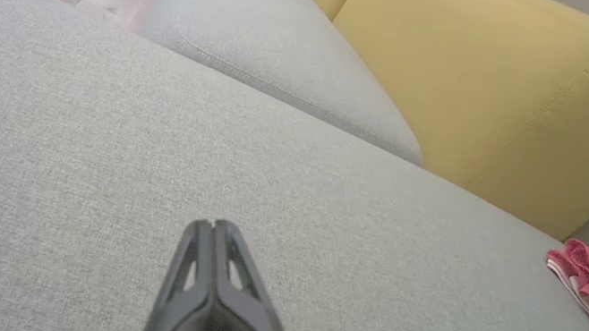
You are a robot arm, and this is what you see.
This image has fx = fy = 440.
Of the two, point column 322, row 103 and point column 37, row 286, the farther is point column 322, row 103.
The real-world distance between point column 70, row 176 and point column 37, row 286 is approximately 80 mm.
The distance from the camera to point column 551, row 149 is 827 mm.
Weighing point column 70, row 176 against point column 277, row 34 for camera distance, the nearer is point column 70, row 176.
